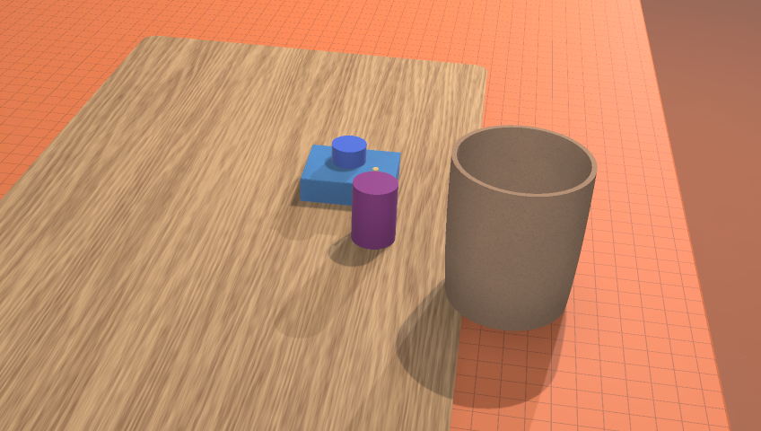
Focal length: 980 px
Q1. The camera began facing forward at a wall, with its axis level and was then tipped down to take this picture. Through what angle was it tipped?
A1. 33 deg

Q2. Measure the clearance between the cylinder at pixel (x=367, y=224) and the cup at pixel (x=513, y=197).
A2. 4.9 centimetres

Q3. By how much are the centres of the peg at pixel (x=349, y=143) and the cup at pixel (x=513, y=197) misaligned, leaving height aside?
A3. 17.8 centimetres

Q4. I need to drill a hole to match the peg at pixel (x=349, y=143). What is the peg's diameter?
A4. 2.7 centimetres

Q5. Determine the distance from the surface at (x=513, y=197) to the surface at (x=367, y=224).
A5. 14.8 centimetres

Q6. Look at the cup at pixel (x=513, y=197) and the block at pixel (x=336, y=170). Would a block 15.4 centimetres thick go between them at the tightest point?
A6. Nope

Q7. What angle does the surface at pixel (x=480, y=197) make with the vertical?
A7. 0 deg

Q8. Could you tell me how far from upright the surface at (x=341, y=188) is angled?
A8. 0 deg

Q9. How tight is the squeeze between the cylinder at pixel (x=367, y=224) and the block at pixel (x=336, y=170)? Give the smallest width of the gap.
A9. 2.3 centimetres

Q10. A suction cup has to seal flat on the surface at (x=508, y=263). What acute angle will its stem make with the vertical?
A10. 88 deg

